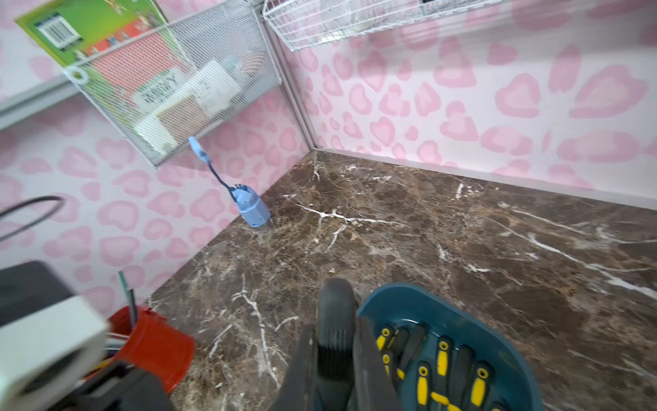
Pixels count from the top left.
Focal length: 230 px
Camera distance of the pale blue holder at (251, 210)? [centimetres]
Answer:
Roughly 55.3 centimetres
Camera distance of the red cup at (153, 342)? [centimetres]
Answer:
Roughly 34.2 centimetres
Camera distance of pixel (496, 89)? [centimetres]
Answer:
Roughly 36.4 centimetres
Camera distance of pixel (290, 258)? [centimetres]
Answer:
Roughly 46.9 centimetres
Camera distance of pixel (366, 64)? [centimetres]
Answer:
Roughly 49.5 centimetres
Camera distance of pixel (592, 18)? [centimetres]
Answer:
Roughly 26.3 centimetres
